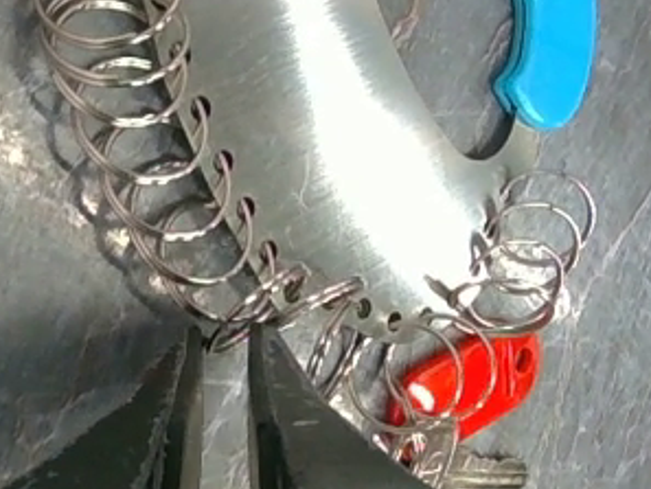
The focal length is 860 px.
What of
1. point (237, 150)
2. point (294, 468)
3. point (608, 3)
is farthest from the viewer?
point (608, 3)

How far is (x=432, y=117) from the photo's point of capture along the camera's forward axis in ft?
0.597

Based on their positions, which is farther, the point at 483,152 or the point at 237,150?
the point at 483,152

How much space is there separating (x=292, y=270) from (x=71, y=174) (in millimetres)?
48

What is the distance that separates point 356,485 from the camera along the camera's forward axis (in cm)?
8.3

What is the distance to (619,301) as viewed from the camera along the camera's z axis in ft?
0.783

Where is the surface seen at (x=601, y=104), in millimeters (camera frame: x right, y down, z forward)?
(69, -35, 224)

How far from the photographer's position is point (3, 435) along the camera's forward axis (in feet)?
0.431

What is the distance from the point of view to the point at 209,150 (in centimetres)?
14.8

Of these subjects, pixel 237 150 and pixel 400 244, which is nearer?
pixel 237 150

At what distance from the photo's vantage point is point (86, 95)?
13.4 centimetres

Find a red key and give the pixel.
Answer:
[474, 378]

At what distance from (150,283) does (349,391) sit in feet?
0.172

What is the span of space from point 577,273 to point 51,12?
0.150 meters

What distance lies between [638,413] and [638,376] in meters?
0.011

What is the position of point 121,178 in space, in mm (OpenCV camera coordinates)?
(-34, -11, 139)

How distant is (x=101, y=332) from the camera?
14.1 cm

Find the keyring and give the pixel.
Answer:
[119,77]

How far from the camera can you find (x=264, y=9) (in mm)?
152
